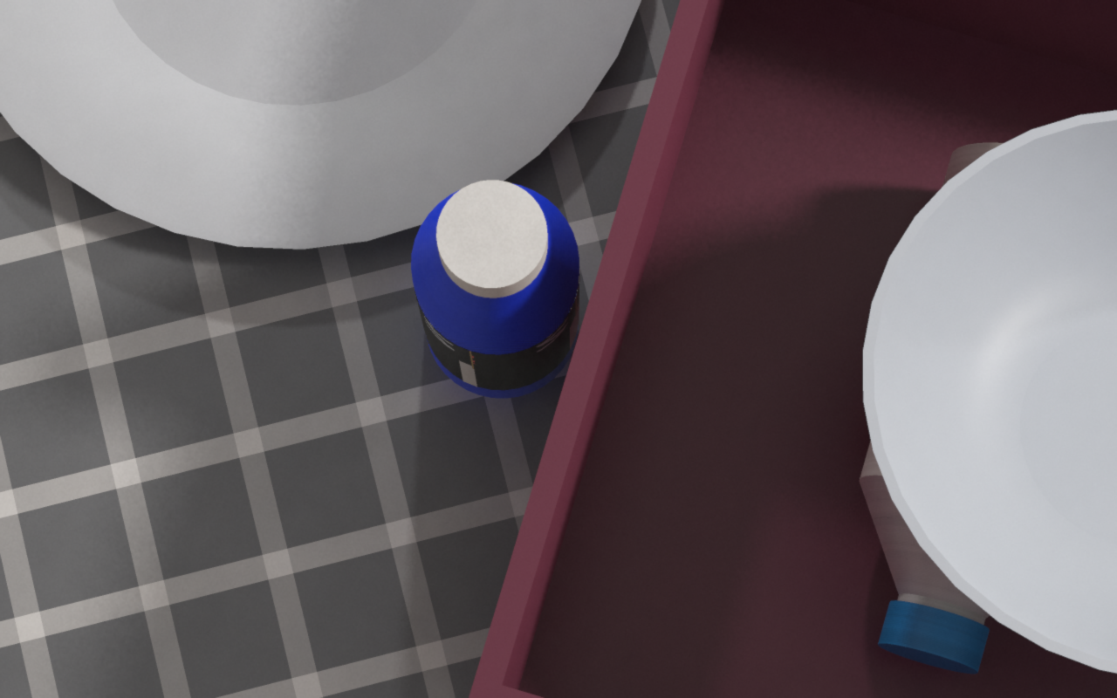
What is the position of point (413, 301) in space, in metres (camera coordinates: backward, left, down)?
(-0.933, 0.045, -0.015)

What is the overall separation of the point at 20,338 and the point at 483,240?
0.19 metres

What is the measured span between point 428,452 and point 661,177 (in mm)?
126

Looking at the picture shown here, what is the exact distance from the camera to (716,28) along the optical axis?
0.95 meters

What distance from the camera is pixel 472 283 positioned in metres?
0.81

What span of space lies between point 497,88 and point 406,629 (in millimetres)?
170

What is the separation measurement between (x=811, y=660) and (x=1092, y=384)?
0.13 m

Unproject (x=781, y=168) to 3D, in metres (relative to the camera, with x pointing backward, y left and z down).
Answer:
(-0.937, -0.070, -0.056)

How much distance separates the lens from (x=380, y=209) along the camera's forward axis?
0.92 meters

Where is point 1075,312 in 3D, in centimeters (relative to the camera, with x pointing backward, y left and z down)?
(-85.8, -14.8, -1.0)

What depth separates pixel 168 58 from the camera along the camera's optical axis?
944 millimetres

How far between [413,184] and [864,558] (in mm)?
180

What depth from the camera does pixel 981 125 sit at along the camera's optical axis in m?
0.94

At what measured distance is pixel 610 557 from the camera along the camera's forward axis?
0.92 m

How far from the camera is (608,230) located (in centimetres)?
93.7

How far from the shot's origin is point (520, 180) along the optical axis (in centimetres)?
94.0

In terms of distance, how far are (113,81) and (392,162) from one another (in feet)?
0.30

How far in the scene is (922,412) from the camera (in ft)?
2.73
